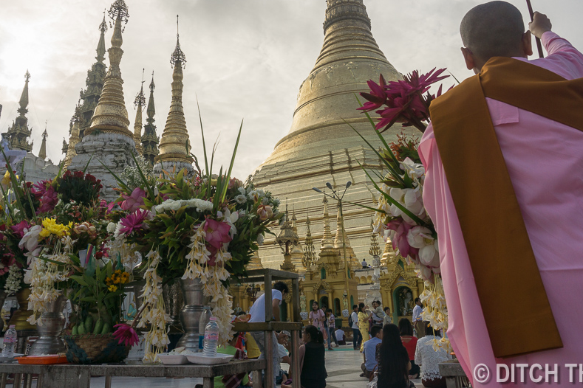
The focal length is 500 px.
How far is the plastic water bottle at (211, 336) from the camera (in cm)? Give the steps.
Endpoints: (213, 315), (209, 356)
Real size ≈ 20.2 cm
Size in pixels = sqrt((213 - 209)^2 + (356 - 315)^2) = 41 px
Distance = focal length * real size / size in pixels = 500 * 20.2 / 41 = 246.3 cm
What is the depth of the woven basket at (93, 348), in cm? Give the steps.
Endpoints: (66, 348), (130, 348)
Real size ≈ 33.3 cm
Size in pixels = 130 - 66 = 64 px
Distance = focal length * real size / size in pixels = 500 * 33.3 / 64 = 260.2 cm
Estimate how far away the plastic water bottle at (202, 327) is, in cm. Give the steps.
Endpoints: (210, 307), (198, 348)
Real size ≈ 23.1 cm
Size in pixels = sqrt((210 - 198)^2 + (348 - 307)^2) = 43 px
Distance = focal length * real size / size in pixels = 500 * 23.1 / 43 = 268.6 cm
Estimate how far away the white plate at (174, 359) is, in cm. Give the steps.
Endpoints: (158, 358), (187, 359)
Real size ≈ 13.9 cm
Size in pixels = sqrt((187 - 158)^2 + (359 - 358)^2) = 29 px
Distance = focal length * real size / size in pixels = 500 * 13.9 / 29 = 239.7 cm
